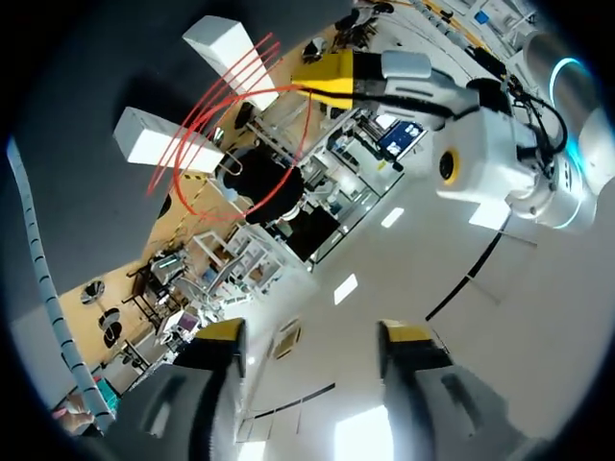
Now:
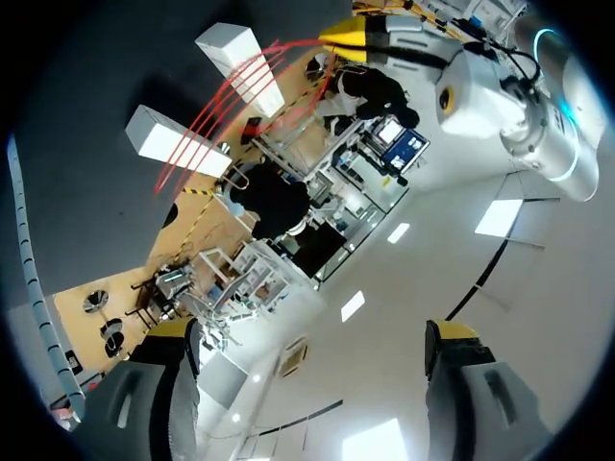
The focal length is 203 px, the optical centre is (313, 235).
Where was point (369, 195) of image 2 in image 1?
[364, 178]
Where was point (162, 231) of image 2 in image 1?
[158, 222]
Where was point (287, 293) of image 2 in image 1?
[281, 275]
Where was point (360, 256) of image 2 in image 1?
[354, 239]
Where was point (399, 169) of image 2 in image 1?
[395, 155]
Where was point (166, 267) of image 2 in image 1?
[161, 253]
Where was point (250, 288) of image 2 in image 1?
[244, 270]
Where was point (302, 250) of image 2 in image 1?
[295, 234]
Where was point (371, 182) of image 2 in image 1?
[366, 166]
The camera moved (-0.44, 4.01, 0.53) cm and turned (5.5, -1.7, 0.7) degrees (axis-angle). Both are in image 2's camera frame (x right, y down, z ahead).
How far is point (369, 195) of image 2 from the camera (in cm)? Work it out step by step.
Match in image 1: (364, 178)
Lens distortion: small
Corrected for the turn = (364, 178) rotated by (-5.5, 1.7, -0.7) degrees = (369, 198)
Shift in y = 198 - 195 = 3 px, too small to triangulate
Depth by eye ≈ 589.4 cm
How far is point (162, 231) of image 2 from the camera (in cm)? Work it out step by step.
Match in image 1: (158, 222)
Lens distortion: too large to triangulate
Depth by eye ≈ 168.3 cm
